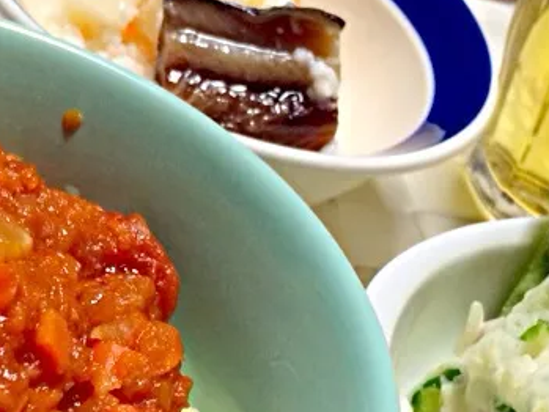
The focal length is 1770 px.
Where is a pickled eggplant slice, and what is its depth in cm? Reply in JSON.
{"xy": [254, 66], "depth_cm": 39.1}
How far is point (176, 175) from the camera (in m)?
0.33
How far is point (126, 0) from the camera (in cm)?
42.0
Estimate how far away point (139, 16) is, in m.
0.41
